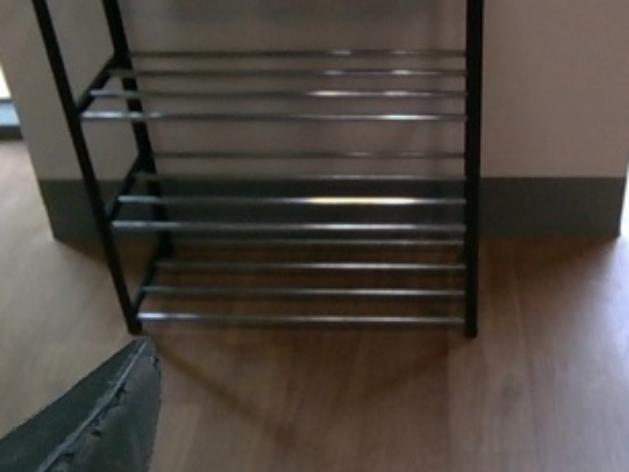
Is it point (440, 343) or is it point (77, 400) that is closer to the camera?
point (77, 400)

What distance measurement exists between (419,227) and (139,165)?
0.420 meters

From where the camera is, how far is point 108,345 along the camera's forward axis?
120.1cm

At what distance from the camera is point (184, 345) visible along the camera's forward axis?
1155mm

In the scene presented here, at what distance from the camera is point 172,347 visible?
3.787 feet

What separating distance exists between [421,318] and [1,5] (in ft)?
2.275

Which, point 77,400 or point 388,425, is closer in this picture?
point 77,400

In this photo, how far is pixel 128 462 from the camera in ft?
0.309

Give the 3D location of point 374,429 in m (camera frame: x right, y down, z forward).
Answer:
(0.074, 0.233, 1.006)

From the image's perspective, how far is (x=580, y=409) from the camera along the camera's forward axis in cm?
99.1

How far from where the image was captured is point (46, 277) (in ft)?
4.400

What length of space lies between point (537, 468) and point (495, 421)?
81 mm

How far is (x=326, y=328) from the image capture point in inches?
45.16

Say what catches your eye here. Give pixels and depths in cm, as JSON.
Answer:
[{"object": "wooden floor", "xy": [601, 464], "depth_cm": 92.7}]

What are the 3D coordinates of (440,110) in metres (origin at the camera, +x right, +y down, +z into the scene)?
(0.177, -0.177, 1.138)

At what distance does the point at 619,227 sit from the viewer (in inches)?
48.81

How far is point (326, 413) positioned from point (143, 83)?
0.516 meters

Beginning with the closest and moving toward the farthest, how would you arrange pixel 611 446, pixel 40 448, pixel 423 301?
pixel 40 448 → pixel 611 446 → pixel 423 301
